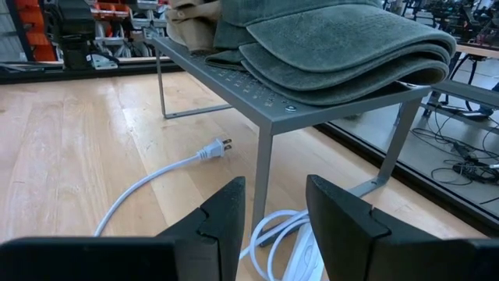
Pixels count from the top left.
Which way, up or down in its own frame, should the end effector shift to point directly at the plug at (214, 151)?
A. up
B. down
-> B.
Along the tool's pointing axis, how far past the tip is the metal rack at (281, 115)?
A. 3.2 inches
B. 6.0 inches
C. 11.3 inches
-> A.
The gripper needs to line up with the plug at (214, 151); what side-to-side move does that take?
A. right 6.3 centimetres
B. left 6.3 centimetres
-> B.
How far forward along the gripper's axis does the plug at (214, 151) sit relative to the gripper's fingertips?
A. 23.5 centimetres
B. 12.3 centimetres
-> A.
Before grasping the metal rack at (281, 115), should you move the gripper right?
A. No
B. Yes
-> B.
